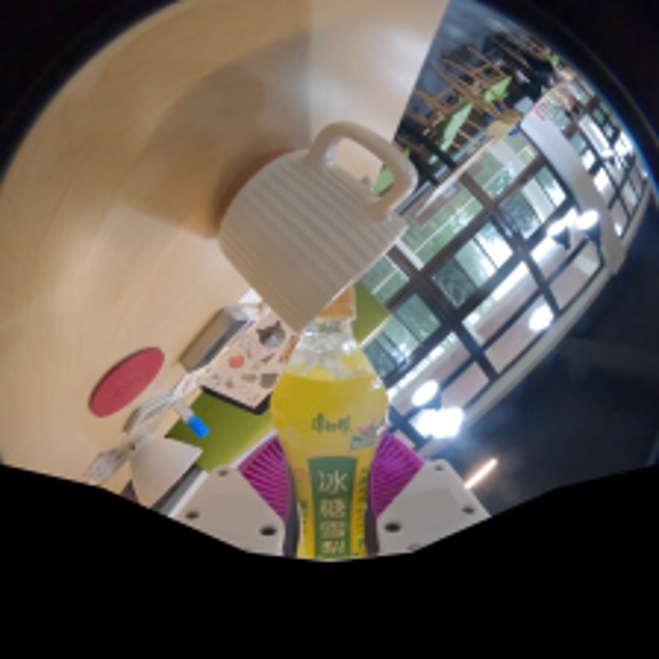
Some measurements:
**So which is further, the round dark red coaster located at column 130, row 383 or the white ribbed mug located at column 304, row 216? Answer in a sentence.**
That would be the round dark red coaster.

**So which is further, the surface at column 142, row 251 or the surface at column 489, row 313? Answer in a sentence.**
That would be the surface at column 489, row 313.

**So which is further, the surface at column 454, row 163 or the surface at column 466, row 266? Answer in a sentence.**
That would be the surface at column 466, row 266.

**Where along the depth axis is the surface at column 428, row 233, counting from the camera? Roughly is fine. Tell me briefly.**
Close to 2.7 meters.

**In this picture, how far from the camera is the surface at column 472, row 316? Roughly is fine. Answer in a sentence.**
The depth is 2.8 meters.

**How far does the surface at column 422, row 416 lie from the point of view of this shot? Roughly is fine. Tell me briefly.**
Around 3.0 meters.

